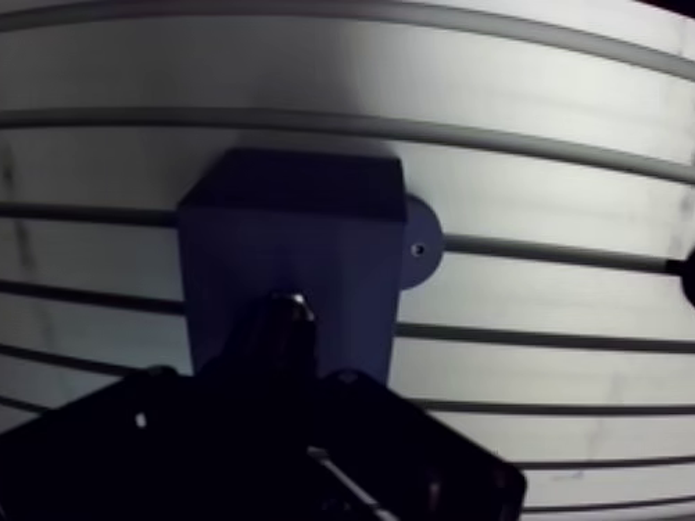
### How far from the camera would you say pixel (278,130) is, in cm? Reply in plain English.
The z-distance from the camera to pixel (278,130) is 22.2 centimeters.

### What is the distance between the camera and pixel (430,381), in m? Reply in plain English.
In camera coordinates, pixel (430,381) has a depth of 0.278 meters.

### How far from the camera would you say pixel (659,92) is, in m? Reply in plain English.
The depth of pixel (659,92) is 0.198 meters.

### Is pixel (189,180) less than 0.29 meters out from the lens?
Yep.

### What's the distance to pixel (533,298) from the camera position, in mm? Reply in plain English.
Pixel (533,298) sits 251 millimeters from the camera.

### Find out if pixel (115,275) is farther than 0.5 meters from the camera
Nope.

